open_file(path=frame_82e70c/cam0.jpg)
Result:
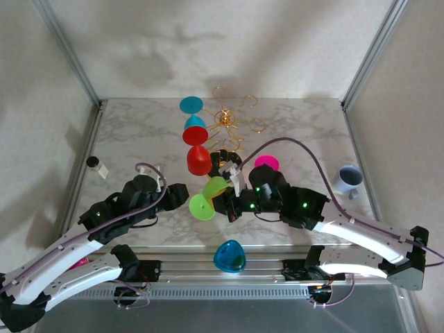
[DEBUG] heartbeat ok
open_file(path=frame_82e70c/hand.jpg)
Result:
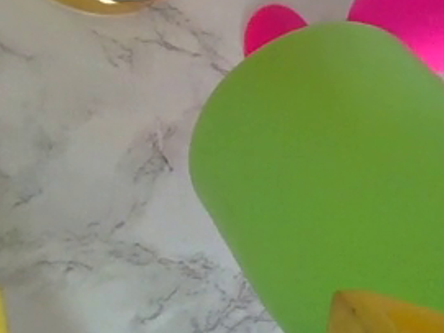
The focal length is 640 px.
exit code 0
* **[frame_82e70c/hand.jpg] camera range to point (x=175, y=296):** 36 centimeters
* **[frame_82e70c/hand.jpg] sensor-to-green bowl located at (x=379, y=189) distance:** 15 centimeters
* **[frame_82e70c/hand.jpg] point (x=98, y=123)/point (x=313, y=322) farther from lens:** Point (x=98, y=123)
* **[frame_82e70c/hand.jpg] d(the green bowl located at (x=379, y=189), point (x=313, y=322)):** 4 centimeters
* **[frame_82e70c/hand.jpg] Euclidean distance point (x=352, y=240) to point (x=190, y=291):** 22 centimeters
